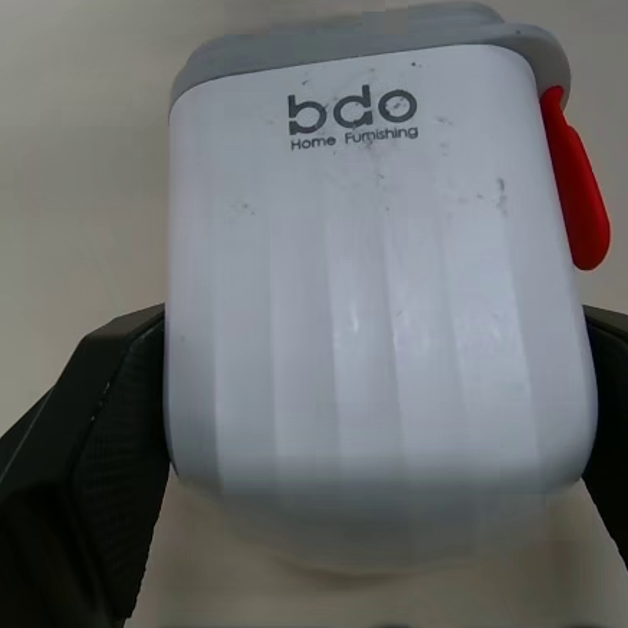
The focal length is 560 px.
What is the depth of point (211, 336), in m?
0.075
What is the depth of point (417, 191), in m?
0.078
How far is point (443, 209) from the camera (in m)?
0.077
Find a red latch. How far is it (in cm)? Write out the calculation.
Location: (579, 193)
Edges: (556, 88), (597, 266)
Apparent span = √((597 - 556)² + (266 - 88)²) = 183 px
Physical span ≈ 3.2 cm
Distance = focal length · physical span / apparent span = 560 · 3.2 / 183 = 9.8 cm
